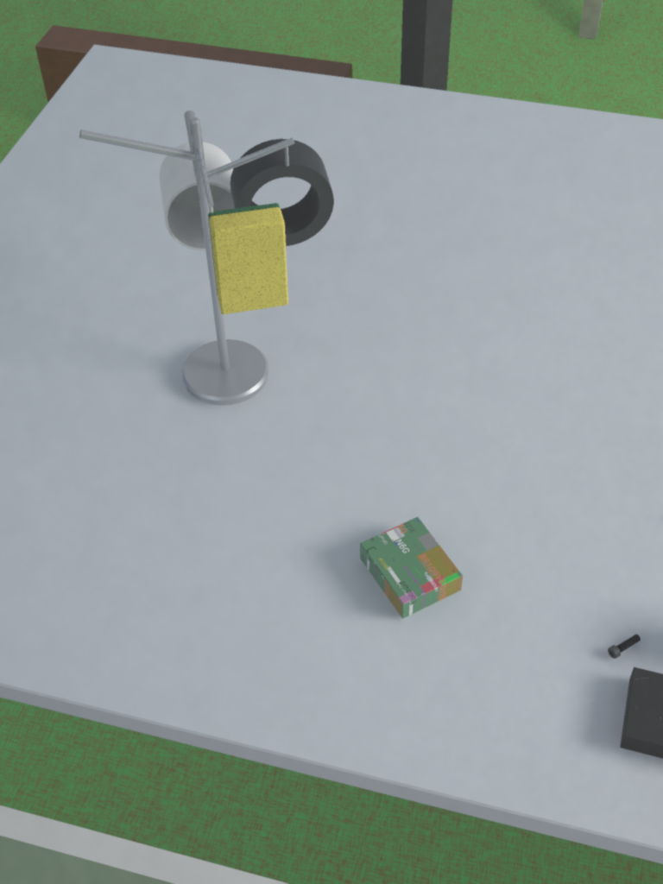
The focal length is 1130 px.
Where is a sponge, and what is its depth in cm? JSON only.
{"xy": [249, 257], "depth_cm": 108.2}
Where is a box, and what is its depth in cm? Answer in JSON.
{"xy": [410, 567], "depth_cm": 116.6}
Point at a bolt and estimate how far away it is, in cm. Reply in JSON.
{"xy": [622, 647], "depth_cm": 112.2}
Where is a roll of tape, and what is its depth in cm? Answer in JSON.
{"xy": [299, 167], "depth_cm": 119.0}
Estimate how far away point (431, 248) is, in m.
1.551
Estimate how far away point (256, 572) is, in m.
1.199
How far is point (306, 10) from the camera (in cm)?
388.9
